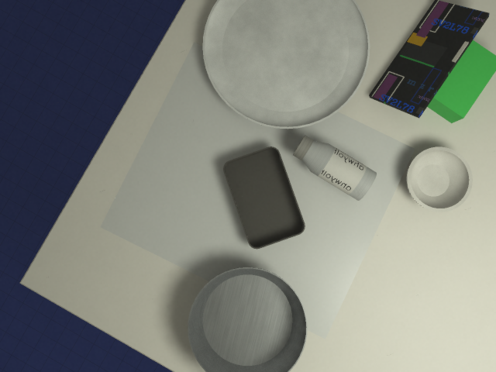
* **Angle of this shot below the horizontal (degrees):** 87
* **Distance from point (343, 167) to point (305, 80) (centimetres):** 13
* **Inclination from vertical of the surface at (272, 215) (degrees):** 90
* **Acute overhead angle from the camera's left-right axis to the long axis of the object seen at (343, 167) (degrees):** 32
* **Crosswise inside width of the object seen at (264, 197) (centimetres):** 7
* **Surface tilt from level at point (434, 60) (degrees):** 31
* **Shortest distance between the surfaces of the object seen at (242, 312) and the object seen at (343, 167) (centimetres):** 13
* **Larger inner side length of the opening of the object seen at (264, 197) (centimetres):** 12
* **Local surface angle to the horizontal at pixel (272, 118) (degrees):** 19
